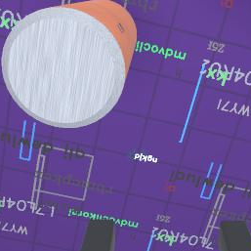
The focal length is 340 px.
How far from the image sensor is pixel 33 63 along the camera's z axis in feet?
0.473

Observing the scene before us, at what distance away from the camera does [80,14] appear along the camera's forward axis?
13.8 centimetres

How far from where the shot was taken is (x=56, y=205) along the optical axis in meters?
0.332

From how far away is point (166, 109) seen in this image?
0.288 m

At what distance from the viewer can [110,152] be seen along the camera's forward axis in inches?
12.10

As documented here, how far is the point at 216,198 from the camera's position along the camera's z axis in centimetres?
31.8

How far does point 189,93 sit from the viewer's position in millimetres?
281

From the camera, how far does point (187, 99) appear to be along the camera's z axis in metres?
0.283

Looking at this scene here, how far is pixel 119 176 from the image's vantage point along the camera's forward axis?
0.316 m
